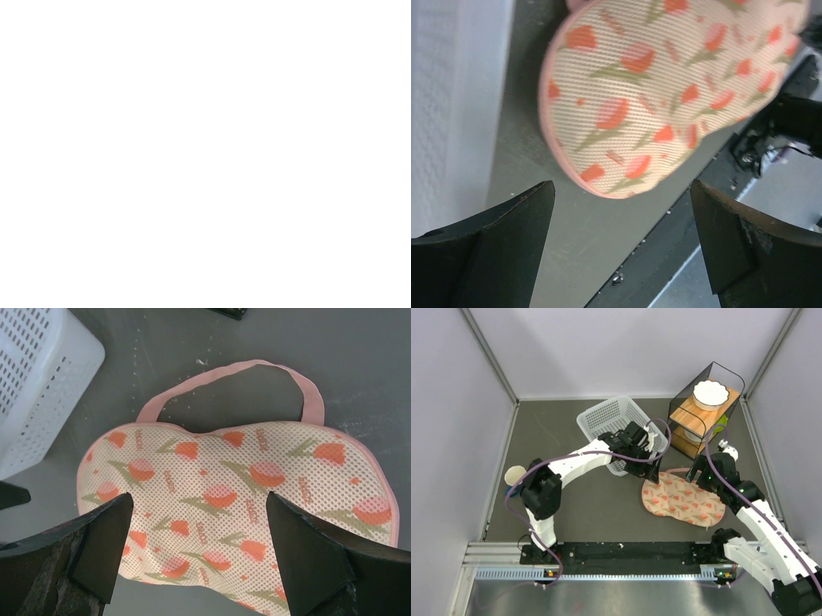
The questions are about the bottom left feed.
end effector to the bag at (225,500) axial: 1.6 inches
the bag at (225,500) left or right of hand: right
